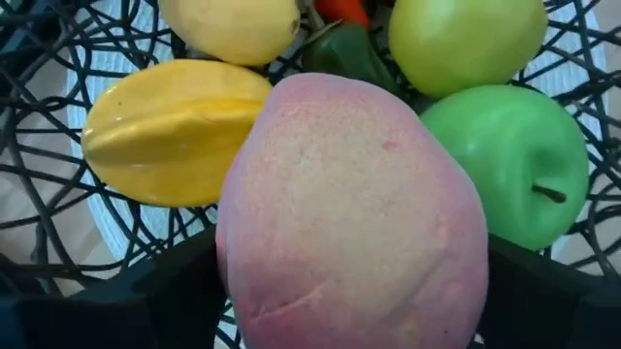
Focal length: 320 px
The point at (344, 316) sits 6.6 cm from the camera.
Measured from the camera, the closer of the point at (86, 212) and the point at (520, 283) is the point at (520, 283).
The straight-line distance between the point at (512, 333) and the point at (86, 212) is 29.2 cm.
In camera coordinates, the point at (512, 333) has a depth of 7.4 cm.
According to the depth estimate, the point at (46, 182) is 25.1 cm from the camera.
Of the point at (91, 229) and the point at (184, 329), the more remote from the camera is the point at (91, 229).
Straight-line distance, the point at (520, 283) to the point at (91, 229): 29.2 cm.
